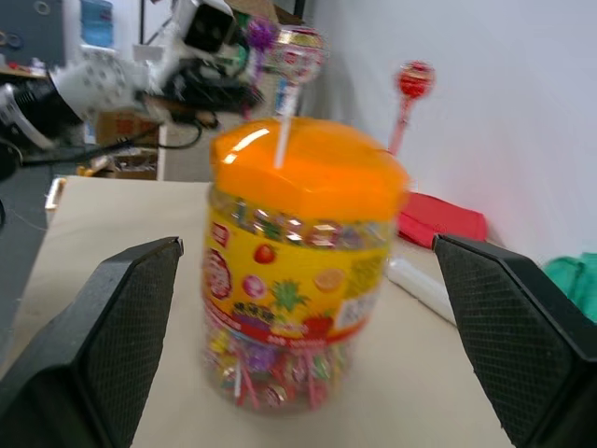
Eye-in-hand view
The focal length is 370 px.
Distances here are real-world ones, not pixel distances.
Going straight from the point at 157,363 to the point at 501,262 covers 8 cm.
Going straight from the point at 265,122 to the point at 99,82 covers 21 cm.
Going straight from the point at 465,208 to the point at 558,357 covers 81 cm.
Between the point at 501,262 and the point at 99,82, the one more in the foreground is the point at 501,262.
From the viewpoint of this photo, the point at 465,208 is 79 cm away.
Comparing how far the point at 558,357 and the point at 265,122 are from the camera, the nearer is the point at 558,357.
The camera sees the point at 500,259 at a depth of 7 cm.
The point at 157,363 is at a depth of 8 cm.
